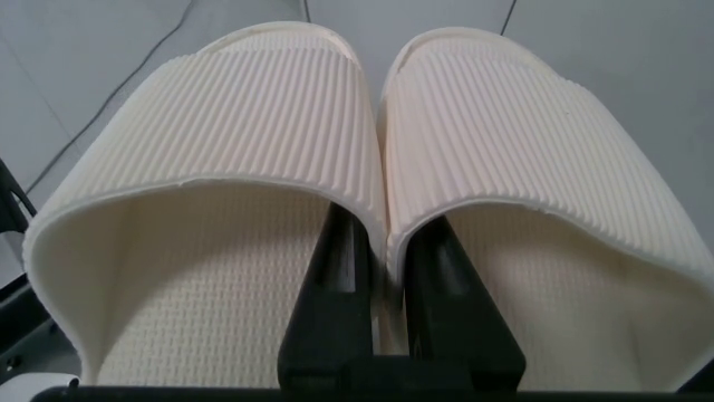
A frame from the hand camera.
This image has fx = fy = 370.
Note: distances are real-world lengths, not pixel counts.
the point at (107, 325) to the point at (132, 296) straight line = 1.3 cm
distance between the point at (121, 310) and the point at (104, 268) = 1.7 cm
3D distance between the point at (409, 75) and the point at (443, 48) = 3.1 cm
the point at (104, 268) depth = 12.1 cm
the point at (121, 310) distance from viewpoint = 12.6 cm
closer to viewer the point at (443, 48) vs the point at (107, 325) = The point at (107, 325)
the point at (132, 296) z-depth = 12.5 cm
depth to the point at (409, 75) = 14.1 cm
